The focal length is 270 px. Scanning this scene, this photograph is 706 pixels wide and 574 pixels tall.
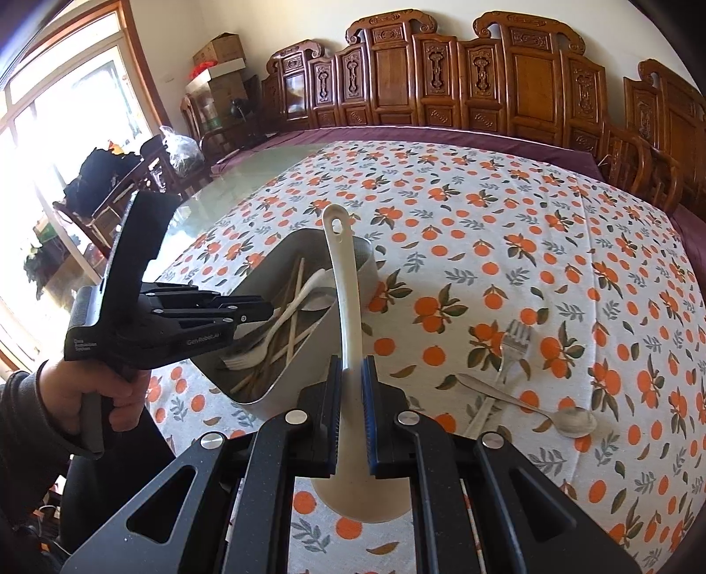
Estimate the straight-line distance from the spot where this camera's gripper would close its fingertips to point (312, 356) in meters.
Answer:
0.107

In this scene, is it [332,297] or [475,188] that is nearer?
[332,297]

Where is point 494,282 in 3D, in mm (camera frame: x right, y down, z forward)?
(164, -17, 280)

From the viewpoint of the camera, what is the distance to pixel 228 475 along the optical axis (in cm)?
6.2

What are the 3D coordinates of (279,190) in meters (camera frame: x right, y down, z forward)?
(-0.167, -0.250, 0.581)

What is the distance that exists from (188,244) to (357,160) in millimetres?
445

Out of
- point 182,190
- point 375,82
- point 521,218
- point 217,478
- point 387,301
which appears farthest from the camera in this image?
point 182,190

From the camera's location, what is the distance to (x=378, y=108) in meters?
1.192

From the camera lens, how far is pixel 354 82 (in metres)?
1.162

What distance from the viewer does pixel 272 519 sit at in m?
0.043

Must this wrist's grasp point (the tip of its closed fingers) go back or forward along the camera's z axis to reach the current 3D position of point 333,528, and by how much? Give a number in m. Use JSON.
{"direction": "forward", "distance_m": 0.027}

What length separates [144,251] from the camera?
0.120 meters

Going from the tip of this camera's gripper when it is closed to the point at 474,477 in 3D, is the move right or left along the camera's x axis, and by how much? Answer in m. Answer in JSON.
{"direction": "right", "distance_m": 0.035}

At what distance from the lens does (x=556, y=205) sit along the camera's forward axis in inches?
13.82

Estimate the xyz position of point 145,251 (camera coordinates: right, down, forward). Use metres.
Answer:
(-0.118, -0.026, 0.121)

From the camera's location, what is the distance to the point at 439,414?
0.204 m

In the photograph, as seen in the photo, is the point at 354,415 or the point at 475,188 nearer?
the point at 354,415

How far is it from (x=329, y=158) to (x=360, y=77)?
0.961 m

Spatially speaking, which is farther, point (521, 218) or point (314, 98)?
point (314, 98)

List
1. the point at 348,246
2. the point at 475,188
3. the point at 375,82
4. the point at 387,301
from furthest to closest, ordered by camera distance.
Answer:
1. the point at 375,82
2. the point at 475,188
3. the point at 387,301
4. the point at 348,246

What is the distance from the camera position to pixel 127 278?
0.117 m

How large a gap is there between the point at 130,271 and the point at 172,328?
4.3cm

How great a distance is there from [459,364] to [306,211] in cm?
37.3

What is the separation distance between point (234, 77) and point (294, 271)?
2035mm

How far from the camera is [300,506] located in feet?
0.565

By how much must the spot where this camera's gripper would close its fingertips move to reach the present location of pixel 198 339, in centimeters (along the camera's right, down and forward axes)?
(-9.6, -1.1, 2.0)

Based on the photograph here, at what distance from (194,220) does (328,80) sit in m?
1.285
